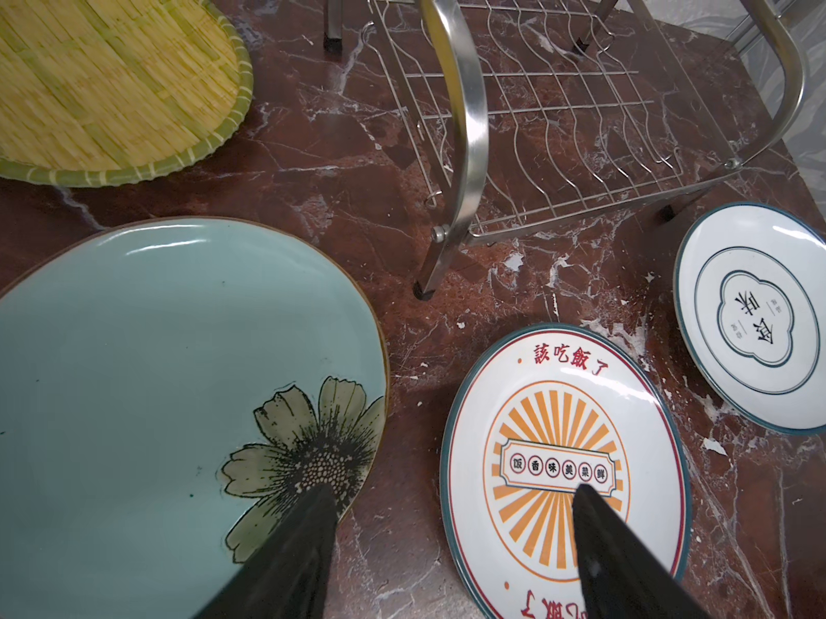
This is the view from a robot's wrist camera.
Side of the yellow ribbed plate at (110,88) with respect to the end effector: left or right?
left
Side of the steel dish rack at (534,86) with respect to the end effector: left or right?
right
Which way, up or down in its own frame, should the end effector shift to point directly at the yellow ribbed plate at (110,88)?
up
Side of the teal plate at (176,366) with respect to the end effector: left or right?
left
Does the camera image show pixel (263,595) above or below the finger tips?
Below
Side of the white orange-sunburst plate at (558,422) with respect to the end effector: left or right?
right
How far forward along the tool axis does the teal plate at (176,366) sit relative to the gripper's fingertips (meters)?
0.102
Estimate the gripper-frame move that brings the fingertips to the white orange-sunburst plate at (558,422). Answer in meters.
0.080 to the right, 0.106 down and 0.140 forward
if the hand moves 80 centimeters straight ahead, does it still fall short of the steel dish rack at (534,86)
No
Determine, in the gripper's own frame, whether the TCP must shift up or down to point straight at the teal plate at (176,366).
down
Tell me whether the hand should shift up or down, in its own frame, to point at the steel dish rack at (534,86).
up
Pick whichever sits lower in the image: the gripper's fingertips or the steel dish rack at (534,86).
The gripper's fingertips
